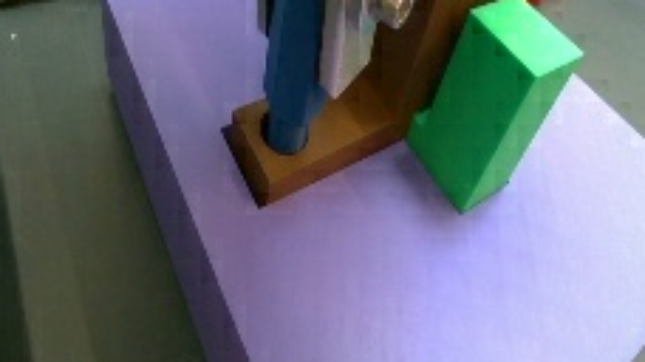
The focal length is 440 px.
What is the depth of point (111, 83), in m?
0.253
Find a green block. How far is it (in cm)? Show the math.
Location: (507, 66)
Edge pixels: (445, 77), (535, 130)
Apparent span = √((535 - 445)² + (130 - 77)²) = 104 px
Physical span ≈ 3.8 cm
Distance from the camera = focal length × physical span / apparent span = 440 × 3.8 / 104 = 16.1 cm
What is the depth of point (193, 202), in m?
0.160
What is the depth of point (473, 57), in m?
0.163
